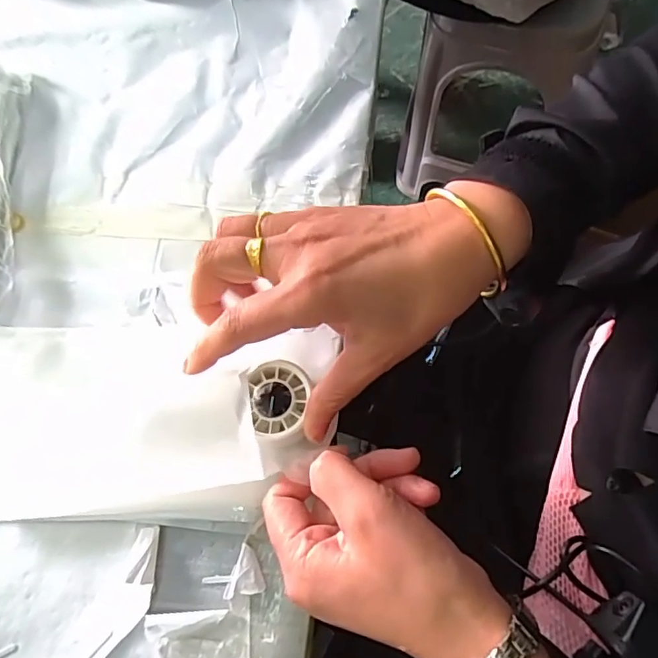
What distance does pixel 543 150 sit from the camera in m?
0.262

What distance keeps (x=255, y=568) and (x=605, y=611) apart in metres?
0.185

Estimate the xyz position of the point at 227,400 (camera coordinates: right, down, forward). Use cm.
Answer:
(-5.6, 4.0, 30.1)

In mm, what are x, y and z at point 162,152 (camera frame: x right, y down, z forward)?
(-125, -134, 407)

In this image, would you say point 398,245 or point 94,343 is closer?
point 398,245

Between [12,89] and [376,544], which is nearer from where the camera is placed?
[376,544]

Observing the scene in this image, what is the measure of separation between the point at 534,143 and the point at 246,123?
0.765 ft

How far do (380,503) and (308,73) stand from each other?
1.105 ft

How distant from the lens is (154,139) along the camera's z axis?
0.412m

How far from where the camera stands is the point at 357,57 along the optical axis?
1.383 ft

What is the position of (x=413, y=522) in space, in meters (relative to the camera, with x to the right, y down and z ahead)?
(0.039, 0.088, 0.241)

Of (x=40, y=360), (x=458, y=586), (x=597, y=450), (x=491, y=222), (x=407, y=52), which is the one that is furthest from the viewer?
(x=407, y=52)

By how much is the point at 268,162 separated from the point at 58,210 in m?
0.156

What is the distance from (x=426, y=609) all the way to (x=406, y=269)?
14.8 centimetres

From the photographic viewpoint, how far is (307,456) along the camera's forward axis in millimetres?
297

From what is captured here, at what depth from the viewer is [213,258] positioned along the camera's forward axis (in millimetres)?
263

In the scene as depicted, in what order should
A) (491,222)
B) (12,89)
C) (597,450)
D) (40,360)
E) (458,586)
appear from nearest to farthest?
(458,586)
(491,222)
(597,450)
(40,360)
(12,89)

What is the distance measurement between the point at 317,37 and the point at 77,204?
0.233 metres

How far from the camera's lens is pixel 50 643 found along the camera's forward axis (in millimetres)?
308

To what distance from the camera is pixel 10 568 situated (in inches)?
12.71

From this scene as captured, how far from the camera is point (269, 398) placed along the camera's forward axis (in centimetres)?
30.7

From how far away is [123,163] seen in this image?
40.7cm

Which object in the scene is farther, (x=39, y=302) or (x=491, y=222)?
(x=39, y=302)
